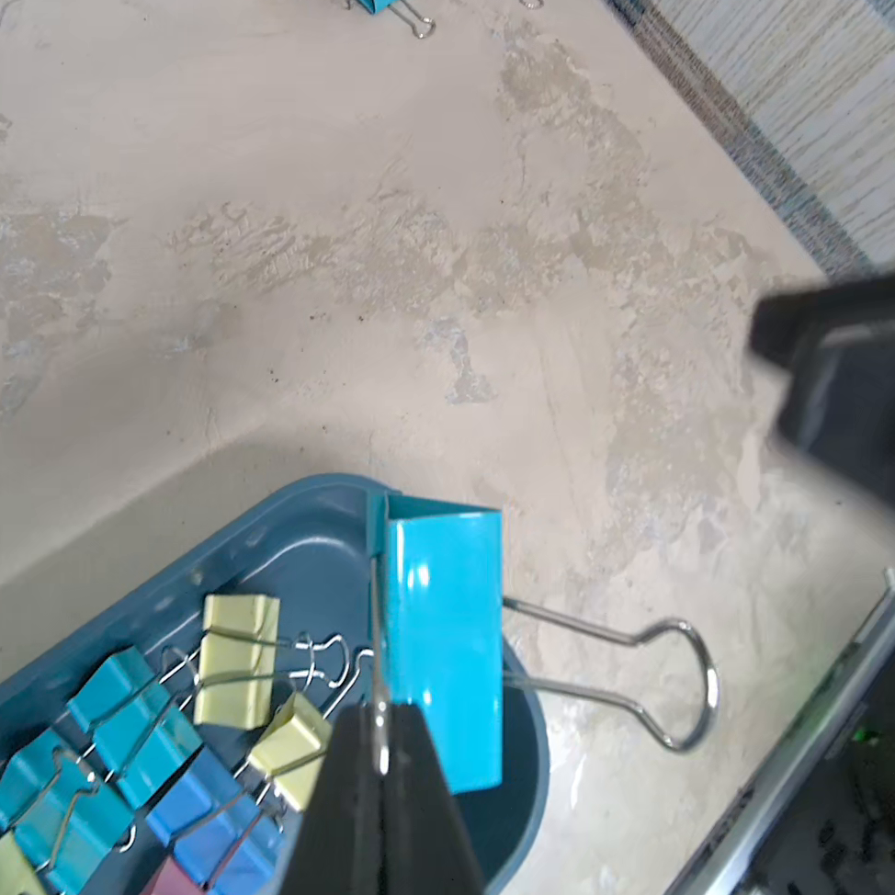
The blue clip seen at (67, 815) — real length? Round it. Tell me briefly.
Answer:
Probably 0.05 m.
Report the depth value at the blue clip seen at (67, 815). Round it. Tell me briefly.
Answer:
Close to 0.24 m.
